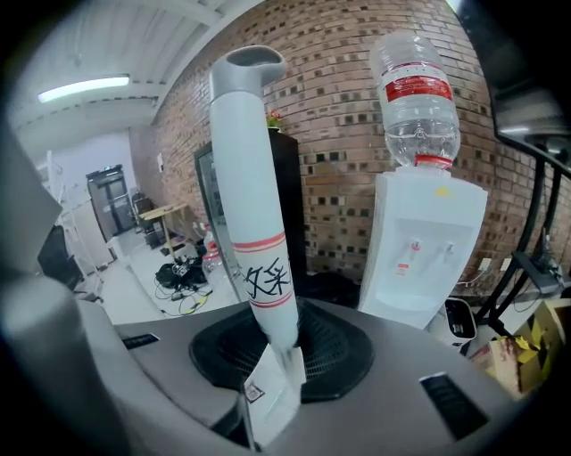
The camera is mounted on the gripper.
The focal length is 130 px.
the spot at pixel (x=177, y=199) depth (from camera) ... 184 cm
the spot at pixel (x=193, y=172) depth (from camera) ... 135 cm
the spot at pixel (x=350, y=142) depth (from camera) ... 59 cm
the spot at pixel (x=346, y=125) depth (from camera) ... 56 cm
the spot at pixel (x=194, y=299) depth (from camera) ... 103 cm
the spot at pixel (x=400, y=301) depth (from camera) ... 38 cm
